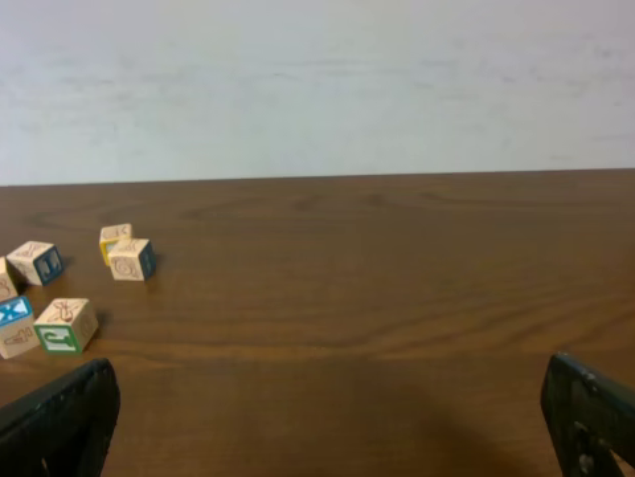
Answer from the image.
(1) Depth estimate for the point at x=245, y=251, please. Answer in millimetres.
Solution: roughly 443 mm
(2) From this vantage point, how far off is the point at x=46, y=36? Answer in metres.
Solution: roughly 0.515 m
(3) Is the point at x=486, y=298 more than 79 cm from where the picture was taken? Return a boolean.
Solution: false
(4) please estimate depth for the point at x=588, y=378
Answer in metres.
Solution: roughly 0.080 m
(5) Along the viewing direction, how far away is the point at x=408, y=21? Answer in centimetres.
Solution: roughly 51.7 cm
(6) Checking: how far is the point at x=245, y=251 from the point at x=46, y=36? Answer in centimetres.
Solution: roughly 36.7 cm
